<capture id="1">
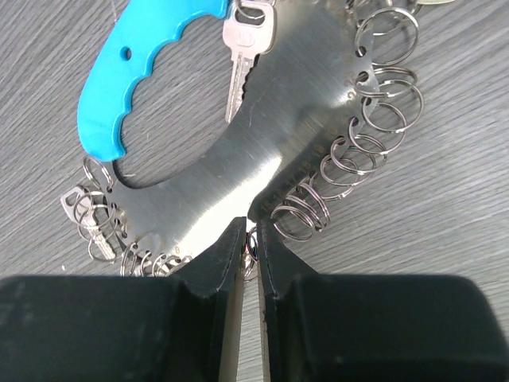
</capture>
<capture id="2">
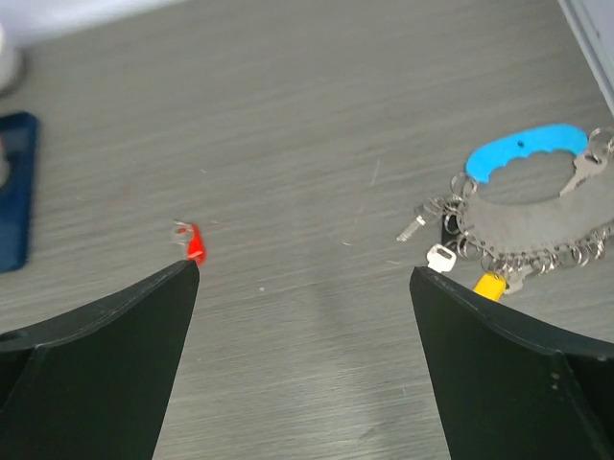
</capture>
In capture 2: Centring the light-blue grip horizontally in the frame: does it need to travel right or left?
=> Left
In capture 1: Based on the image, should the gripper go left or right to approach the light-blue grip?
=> Left
